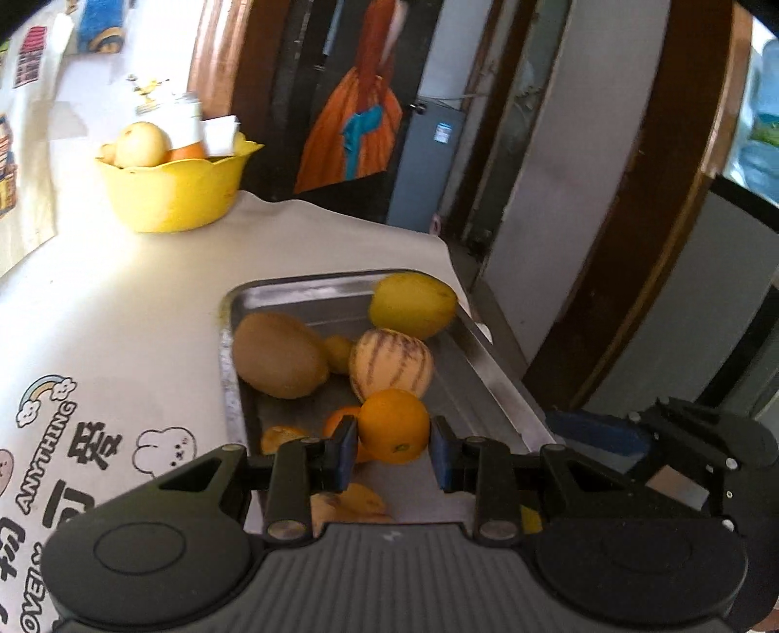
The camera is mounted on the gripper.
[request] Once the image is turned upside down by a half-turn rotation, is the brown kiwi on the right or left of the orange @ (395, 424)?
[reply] Right.
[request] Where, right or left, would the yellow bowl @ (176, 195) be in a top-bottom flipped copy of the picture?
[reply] Left.
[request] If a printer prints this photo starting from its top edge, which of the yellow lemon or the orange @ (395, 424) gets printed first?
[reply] The yellow lemon.
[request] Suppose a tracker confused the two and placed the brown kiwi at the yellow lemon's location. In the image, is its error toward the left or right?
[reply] Right.
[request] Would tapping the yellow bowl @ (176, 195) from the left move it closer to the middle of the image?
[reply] Yes.
